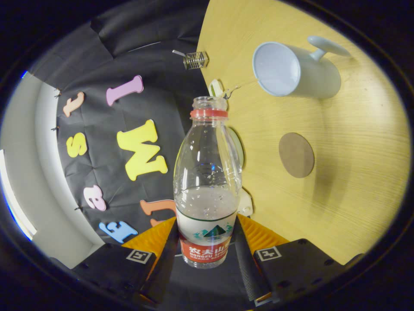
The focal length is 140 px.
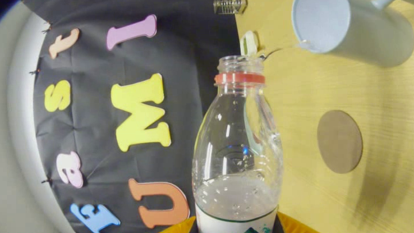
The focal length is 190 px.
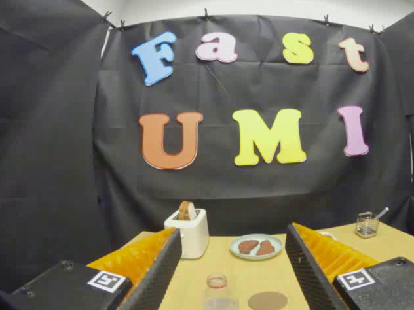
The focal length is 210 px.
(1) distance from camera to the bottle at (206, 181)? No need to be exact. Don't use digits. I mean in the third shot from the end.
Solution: ten centimetres
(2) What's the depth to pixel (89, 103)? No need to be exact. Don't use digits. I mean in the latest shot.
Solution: ninety-six centimetres
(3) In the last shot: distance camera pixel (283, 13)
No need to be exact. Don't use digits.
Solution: one hundred four centimetres
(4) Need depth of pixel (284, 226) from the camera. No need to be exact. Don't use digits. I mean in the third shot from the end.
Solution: twenty-eight centimetres
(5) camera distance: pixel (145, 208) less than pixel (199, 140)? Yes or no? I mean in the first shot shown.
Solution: no
